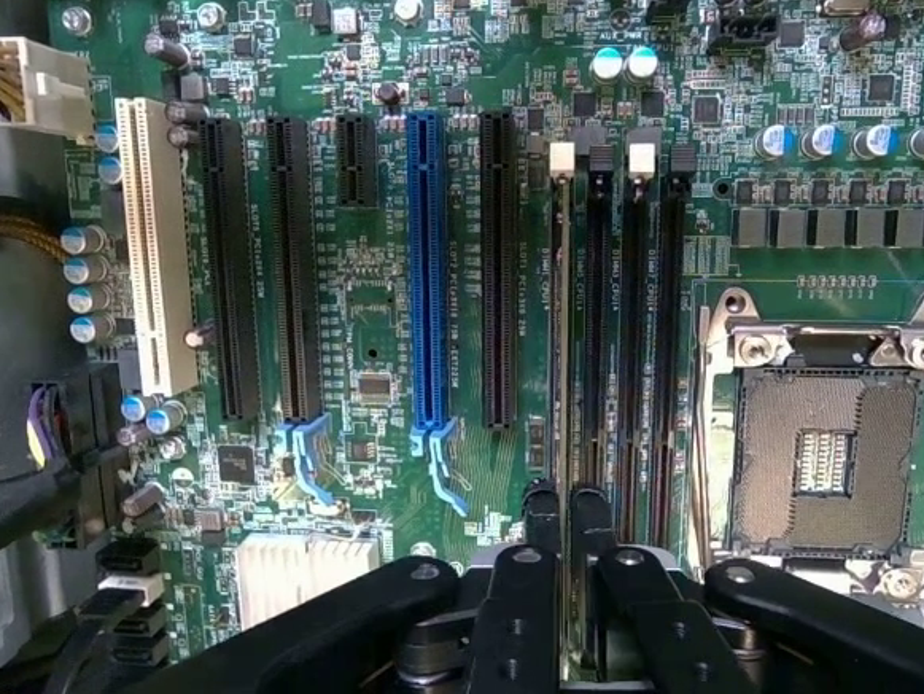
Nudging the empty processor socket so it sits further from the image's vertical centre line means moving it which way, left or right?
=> Right.
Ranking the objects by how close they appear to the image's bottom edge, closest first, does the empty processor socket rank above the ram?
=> Yes.
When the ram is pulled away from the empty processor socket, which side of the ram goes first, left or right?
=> Left.
